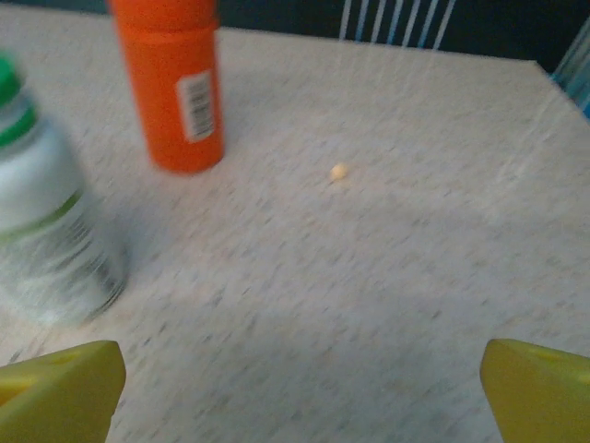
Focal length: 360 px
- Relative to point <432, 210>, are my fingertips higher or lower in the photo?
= lower
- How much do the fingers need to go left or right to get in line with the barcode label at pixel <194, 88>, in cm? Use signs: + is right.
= -5.8
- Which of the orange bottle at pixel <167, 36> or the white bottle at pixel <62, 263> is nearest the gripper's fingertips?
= white bottle
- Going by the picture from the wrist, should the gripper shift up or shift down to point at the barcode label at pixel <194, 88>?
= up
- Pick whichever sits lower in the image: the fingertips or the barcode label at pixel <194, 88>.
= the fingertips
